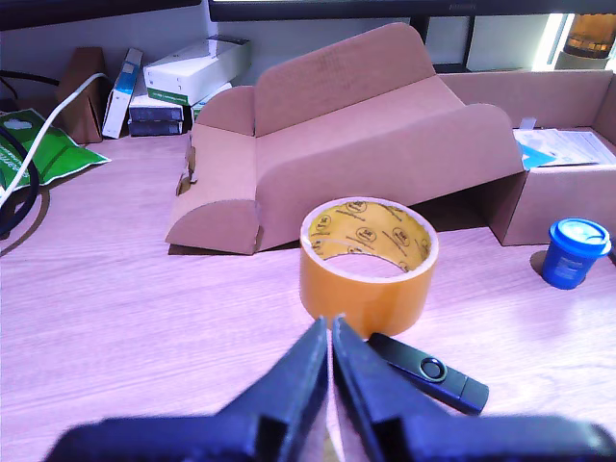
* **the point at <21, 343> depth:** 24.4cm.
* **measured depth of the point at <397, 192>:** 30.0cm.
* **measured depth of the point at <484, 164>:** 29.8cm.
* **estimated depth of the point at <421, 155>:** 28.9cm.
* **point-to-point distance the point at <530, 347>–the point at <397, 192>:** 12.6cm.
